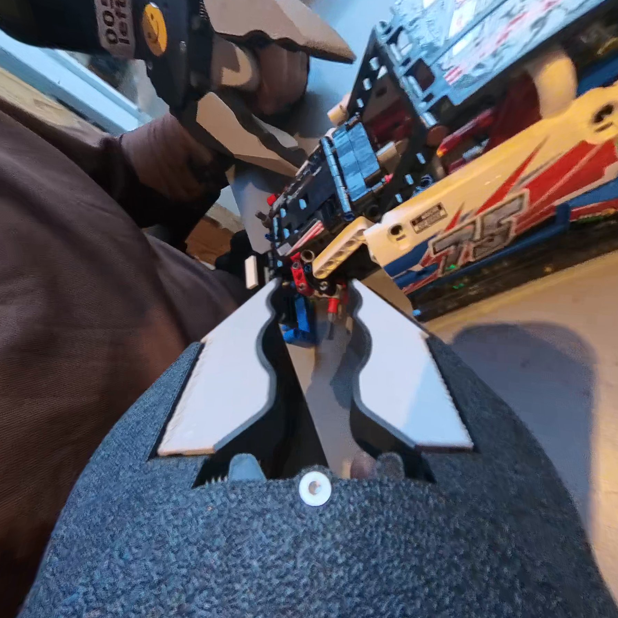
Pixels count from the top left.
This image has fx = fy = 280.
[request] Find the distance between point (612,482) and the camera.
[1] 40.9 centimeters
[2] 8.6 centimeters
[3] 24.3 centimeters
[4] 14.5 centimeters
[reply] [2] 8.6 centimeters
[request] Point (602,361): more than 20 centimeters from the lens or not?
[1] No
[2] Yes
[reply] [1] No
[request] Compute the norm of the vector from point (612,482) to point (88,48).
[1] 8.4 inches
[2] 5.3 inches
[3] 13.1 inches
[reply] [3] 13.1 inches
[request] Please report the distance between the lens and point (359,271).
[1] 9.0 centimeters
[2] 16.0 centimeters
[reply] [2] 16.0 centimeters
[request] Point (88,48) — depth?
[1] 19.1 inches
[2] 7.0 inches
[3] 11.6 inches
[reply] [2] 7.0 inches
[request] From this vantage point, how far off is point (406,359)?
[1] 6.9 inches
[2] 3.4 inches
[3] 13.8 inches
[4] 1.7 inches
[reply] [2] 3.4 inches
